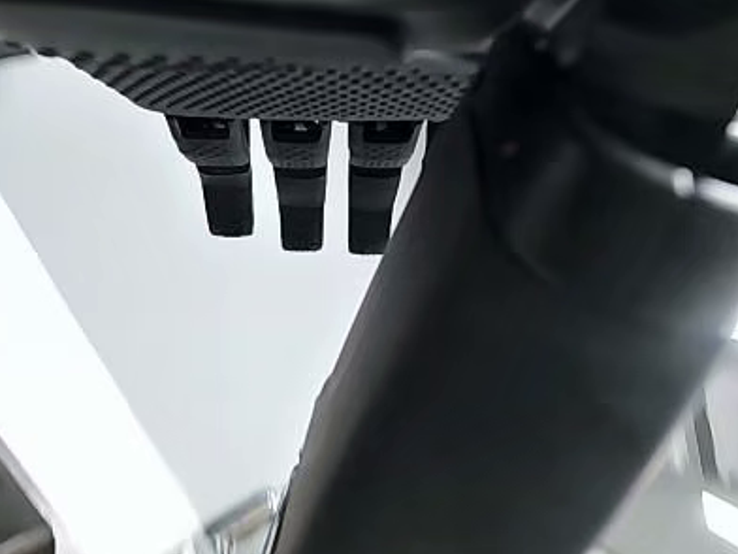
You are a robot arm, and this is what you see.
[INFO] the point at 725,251 distance from lens: 0.045 m
[INFO] the point at 268,76 distance from lens: 0.068 m
[INFO] the point at 584,59 distance from lens: 0.046 m
[INFO] the point at 296,151 distance from lens: 0.133 m
[INFO] the point at 584,87 distance from lens: 0.046 m
